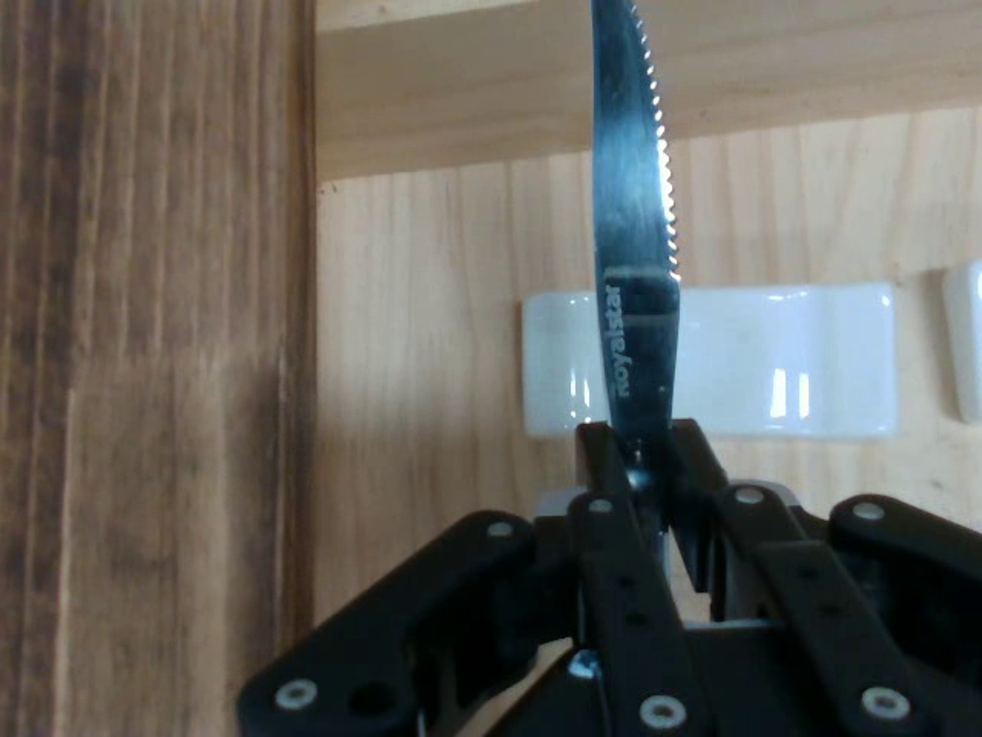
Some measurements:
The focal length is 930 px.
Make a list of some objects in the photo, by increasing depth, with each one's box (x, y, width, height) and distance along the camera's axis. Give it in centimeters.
white ceramic dish: [523, 283, 375, 156]; 25.3 cm
wooden tray: [313, 0, 669, 617]; 28.0 cm

